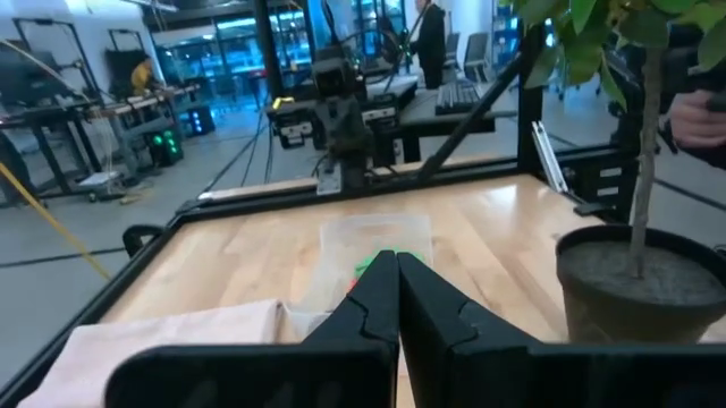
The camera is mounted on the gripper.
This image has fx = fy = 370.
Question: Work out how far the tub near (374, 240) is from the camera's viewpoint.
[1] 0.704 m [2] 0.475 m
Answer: [2]

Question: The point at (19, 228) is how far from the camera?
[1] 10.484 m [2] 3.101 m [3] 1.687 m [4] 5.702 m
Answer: [2]

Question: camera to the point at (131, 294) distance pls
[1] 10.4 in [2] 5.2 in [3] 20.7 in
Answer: [3]

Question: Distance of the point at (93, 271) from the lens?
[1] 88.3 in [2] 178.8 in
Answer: [1]

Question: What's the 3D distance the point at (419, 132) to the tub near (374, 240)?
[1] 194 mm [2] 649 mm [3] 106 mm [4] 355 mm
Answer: [2]

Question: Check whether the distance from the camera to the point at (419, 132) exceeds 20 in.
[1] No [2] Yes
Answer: [2]

